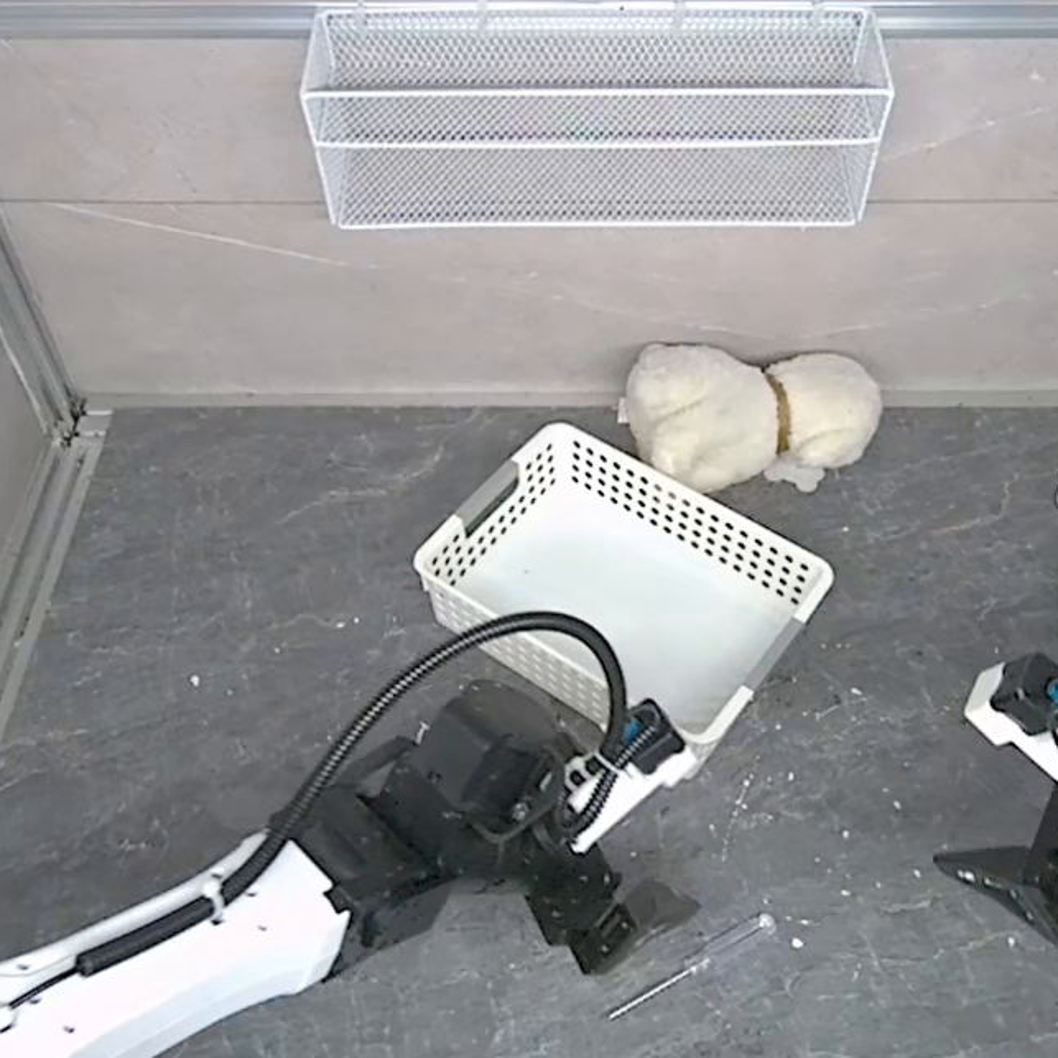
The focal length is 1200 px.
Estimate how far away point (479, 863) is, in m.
0.666
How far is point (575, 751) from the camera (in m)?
0.769
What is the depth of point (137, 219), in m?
1.102
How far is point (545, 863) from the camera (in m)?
0.695
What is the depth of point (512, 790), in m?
0.646
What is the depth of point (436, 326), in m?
1.200
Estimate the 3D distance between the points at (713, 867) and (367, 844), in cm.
39.7
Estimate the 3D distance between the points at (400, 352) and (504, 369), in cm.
10.7
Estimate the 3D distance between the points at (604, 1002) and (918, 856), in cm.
26.8
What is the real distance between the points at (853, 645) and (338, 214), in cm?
56.9
